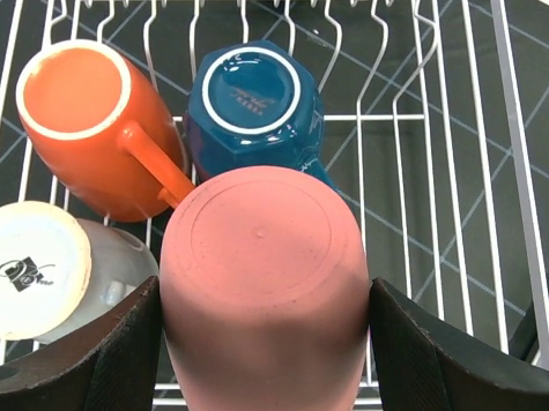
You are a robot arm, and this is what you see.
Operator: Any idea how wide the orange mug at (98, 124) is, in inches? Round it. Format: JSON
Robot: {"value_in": 3}
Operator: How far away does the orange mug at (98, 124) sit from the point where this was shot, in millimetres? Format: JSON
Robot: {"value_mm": 221}
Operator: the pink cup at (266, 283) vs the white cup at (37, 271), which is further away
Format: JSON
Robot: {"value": "white cup"}
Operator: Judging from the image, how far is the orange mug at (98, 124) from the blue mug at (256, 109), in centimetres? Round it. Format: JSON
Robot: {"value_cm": 8}
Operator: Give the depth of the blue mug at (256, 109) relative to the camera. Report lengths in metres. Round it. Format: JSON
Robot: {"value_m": 0.21}
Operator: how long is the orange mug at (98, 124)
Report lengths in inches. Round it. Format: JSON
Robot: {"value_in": 5}
